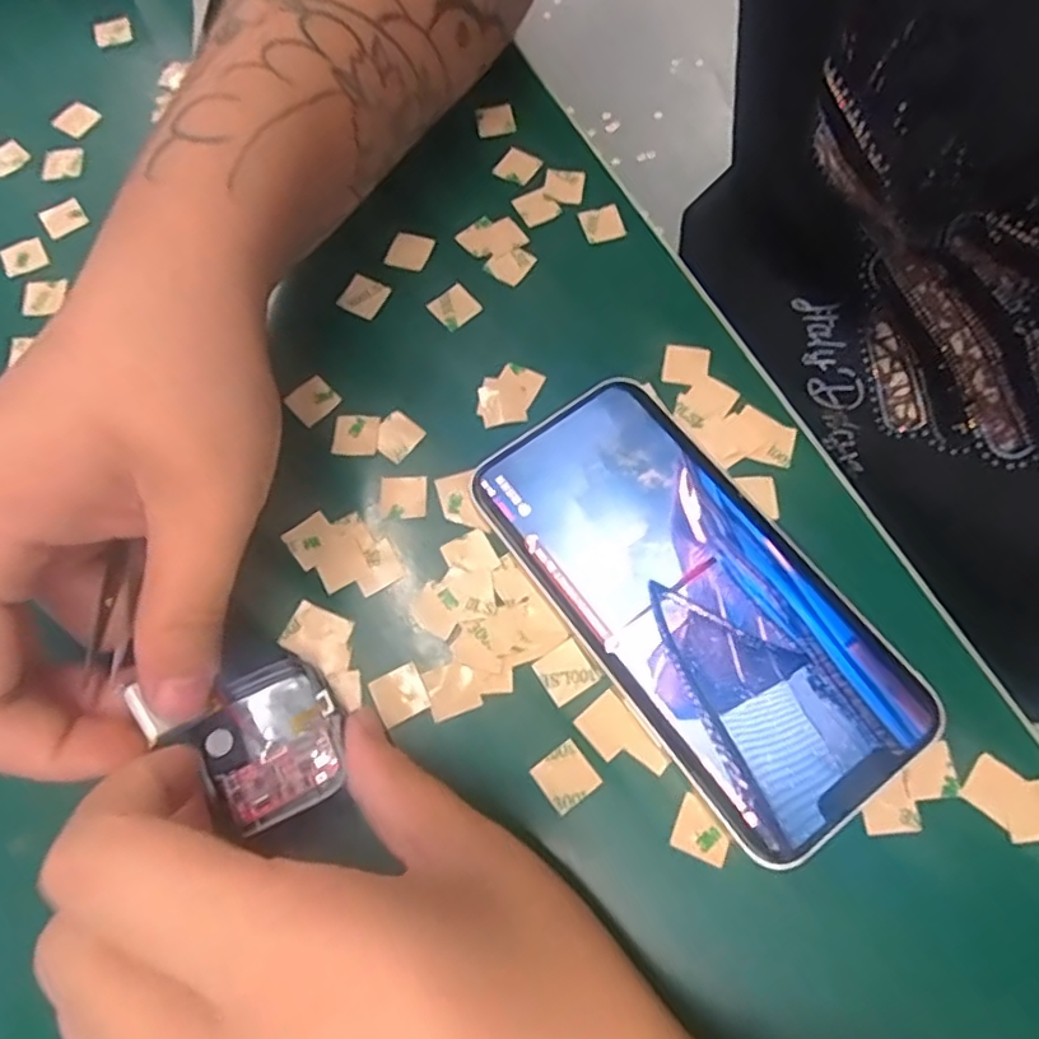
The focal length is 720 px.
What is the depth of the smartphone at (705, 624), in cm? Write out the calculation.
Opposite edges: (552, 415), (864, 805)
Real span across the view ≈ 15.2 cm
Apparent span = √((864 − 552)² + (805 − 415)²) = 499 px
Depth = focal length × real span / apparent span = 720 × 15.2 / 499 = 21.9 cm
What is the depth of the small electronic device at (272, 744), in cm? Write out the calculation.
Opposite edges: (203, 780), (340, 706)
Real span across the view ≈ 4.4 cm
Apparent span = √((340 − 203)² + (780 − 706)²) = 156 px
Depth = focal length × real span / apparent span = 720 × 4.4 / 156 = 20.3 cm
